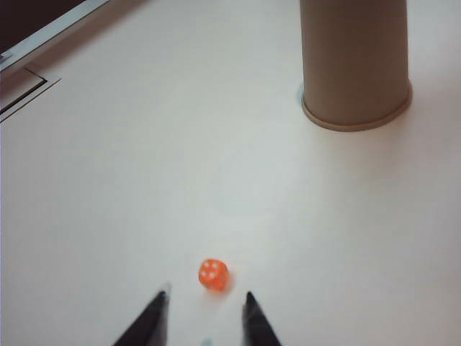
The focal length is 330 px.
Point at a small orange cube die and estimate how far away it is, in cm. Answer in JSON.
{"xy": [213, 273], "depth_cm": 16.2}
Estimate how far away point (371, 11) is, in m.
0.16
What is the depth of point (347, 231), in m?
0.17
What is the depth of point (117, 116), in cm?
30.7
